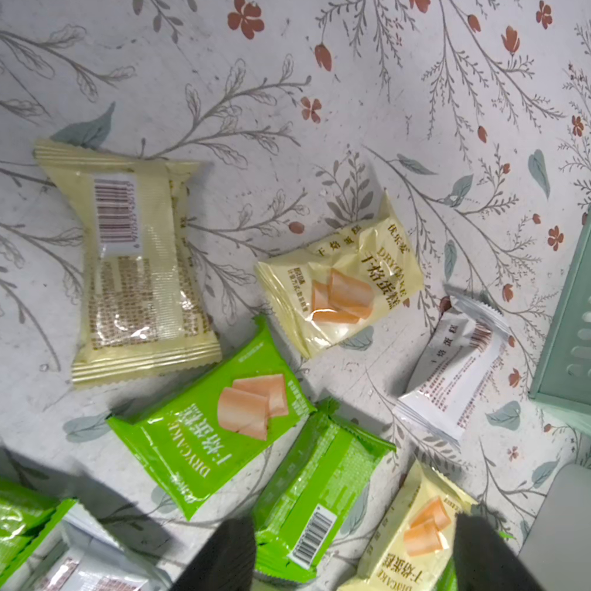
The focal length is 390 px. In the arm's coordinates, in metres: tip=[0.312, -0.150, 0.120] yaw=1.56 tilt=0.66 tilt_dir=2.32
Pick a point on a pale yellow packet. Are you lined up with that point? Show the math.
Pale yellow packet: at (402, 567)
Where the gripper would land, going straight down: (247, 430)
Error right in the picture ≈ 0.084 m
Error up in the picture ≈ -0.082 m
Picture right, in the arm's axes = (cos(yaw), sin(yaw)) = (cos(1.56), sin(1.56)) = (0.011, 1.000)
Picture up, in the arm's axes = (-sin(yaw), cos(yaw)) = (-1.000, 0.011)
Move = error right * picture right + error up * picture up = 0.084 * (0.011, 1.000) + (-0.082) * (-1.000, 0.011) = (0.083, 0.083) m
Goal = tip + move = (0.312, -0.150) + (0.083, 0.083) = (0.395, -0.067) m
Distance to move = sqrt(0.083^2 + 0.083^2) = 0.117 m
Lined up (within 0.02 m)? 0.117 >= 0.02, so no
